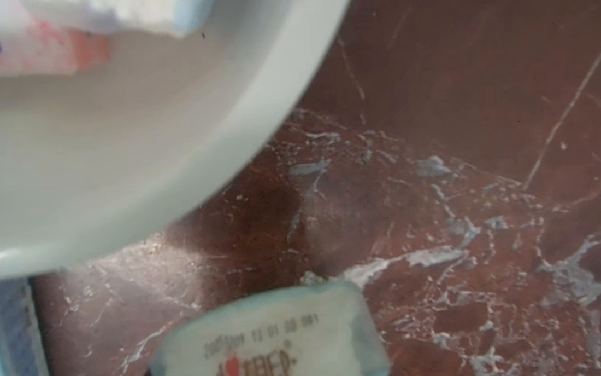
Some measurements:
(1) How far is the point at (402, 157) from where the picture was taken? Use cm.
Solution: Somewhere near 12.4 centimeters.
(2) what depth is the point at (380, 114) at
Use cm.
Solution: Estimated at 11.8 centimeters.
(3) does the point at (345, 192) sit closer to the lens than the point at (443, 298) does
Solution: yes
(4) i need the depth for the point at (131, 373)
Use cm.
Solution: The depth is 13.7 centimeters.
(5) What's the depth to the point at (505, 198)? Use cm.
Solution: The depth is 13.7 centimeters.
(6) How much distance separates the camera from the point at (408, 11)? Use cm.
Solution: It's roughly 10.8 centimeters from the lens.
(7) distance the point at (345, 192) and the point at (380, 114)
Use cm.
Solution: My estimate is 2.6 centimeters.
